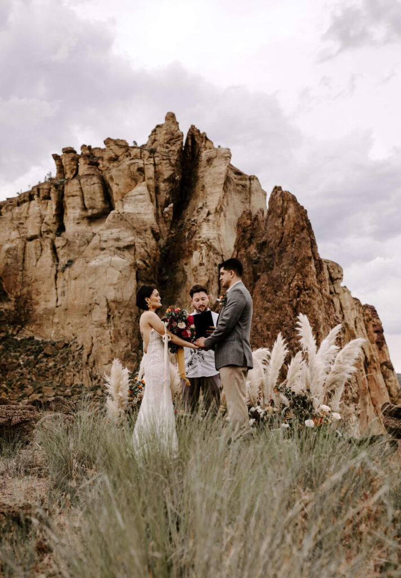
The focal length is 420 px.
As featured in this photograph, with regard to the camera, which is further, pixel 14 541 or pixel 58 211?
pixel 58 211

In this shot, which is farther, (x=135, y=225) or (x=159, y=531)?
(x=135, y=225)

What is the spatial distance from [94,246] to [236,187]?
35.3 feet

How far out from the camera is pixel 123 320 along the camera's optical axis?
24531mm

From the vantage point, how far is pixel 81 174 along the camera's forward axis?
3039 cm

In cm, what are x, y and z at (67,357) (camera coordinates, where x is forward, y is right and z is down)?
(2430, -762, 391)

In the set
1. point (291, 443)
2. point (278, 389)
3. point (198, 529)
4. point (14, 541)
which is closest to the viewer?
point (198, 529)

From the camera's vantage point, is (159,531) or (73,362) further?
(73,362)

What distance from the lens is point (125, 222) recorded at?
88.2 feet

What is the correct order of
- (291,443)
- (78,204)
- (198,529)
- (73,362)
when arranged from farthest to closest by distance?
(78,204), (73,362), (291,443), (198,529)

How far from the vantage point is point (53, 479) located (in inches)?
166

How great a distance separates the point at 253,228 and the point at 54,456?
18298mm

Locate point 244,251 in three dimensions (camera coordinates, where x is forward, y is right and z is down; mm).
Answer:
(20953, 2182, -1860)

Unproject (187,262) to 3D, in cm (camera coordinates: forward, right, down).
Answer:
(2594, -80, -161)

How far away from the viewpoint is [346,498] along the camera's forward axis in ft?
8.41

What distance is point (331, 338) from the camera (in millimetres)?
5363

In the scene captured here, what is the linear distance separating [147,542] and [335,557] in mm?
907

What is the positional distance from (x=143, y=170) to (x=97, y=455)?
87.2ft

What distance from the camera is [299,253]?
1708cm

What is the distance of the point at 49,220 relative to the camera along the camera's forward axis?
2939 cm

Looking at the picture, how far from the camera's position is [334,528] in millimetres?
2068

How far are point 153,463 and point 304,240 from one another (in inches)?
618

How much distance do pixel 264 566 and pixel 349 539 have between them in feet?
2.51
